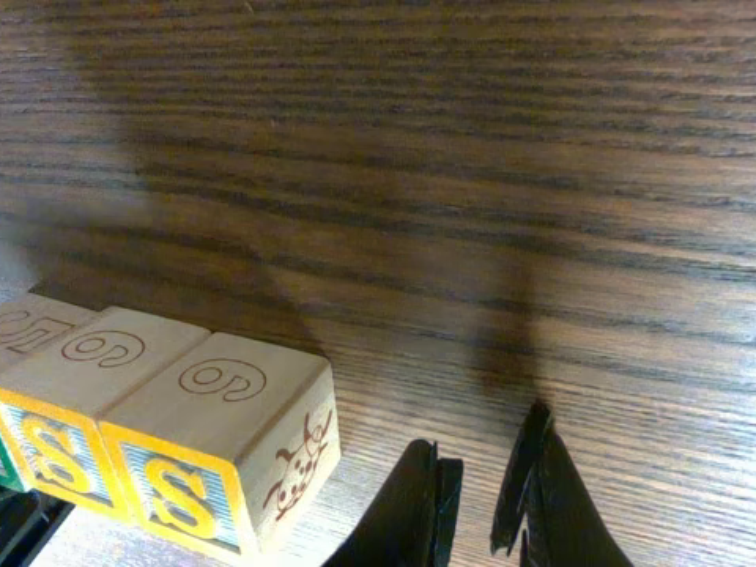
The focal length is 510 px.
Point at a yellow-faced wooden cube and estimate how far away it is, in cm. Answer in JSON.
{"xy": [222, 435], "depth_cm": 9.1}
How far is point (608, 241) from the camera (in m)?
0.080
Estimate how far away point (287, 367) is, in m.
0.107
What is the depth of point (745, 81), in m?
0.065
